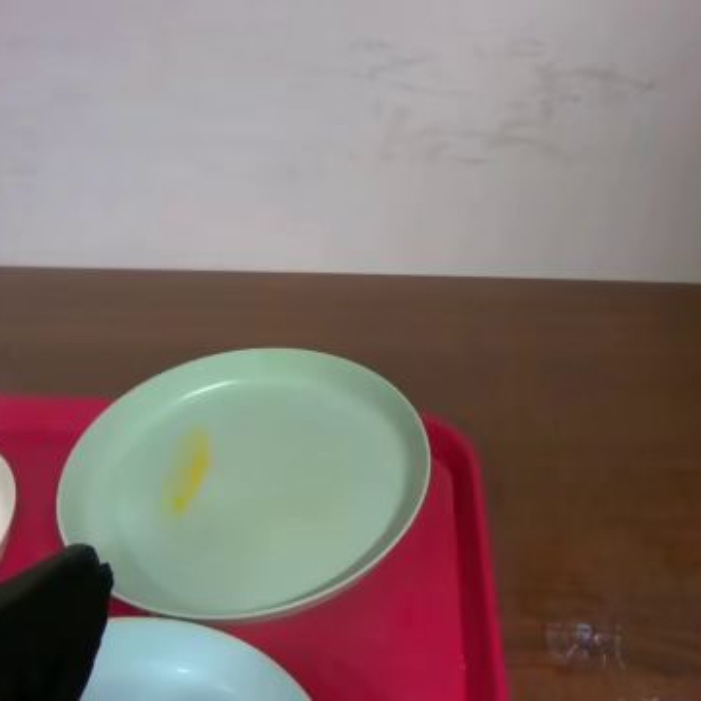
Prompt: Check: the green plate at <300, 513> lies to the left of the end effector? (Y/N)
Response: Y.

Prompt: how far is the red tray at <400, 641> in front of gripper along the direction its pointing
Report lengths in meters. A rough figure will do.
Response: Approximately 0.12 m.

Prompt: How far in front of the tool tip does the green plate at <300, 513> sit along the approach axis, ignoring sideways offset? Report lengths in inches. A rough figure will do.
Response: Still 7 in.

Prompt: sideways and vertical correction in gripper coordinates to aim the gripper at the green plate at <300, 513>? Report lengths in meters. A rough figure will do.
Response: Move 0.06 m left and 0.14 m down.

